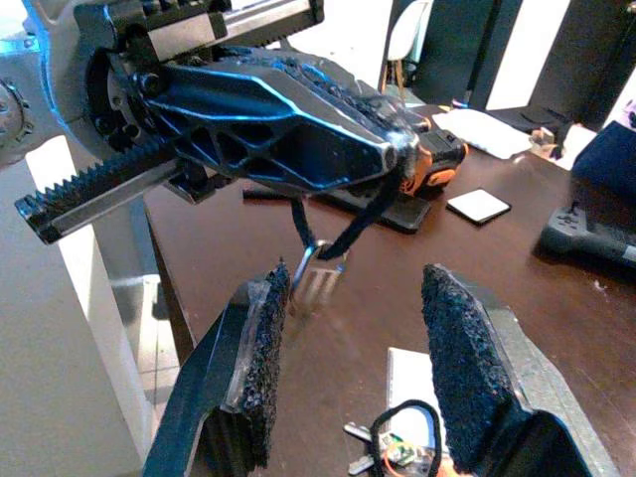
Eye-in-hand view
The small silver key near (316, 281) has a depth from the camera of 40.9 centimetres.
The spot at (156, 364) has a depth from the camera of 110.6 centimetres.
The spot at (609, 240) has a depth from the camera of 43.7 centimetres.
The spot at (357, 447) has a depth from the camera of 27.3 centimetres.
